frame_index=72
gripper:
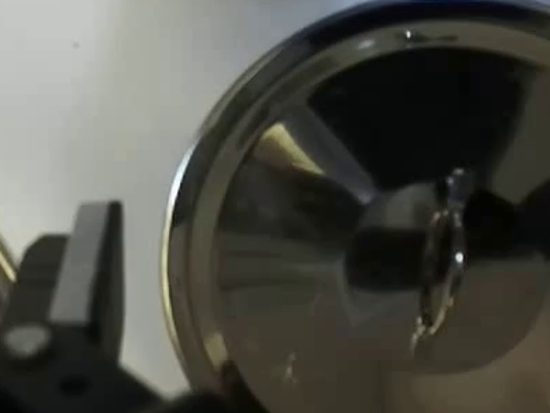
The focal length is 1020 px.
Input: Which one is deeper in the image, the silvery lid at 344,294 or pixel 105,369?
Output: The silvery lid at 344,294
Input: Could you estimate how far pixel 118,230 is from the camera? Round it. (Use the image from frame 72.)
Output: Approx. 15 centimetres
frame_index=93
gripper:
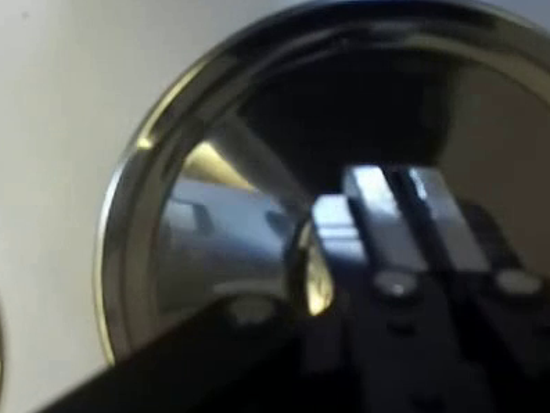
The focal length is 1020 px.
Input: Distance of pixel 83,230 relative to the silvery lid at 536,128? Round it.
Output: Approx. 9 centimetres
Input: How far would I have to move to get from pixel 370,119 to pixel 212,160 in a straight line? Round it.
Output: Approx. 3 centimetres
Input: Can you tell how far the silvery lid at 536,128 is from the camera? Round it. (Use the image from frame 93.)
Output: Approx. 19 centimetres
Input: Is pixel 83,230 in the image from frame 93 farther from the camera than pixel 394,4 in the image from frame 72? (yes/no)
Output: Yes
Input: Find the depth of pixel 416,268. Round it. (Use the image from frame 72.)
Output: Approx. 19 centimetres
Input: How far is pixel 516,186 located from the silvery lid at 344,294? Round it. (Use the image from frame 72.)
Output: Approx. 4 centimetres
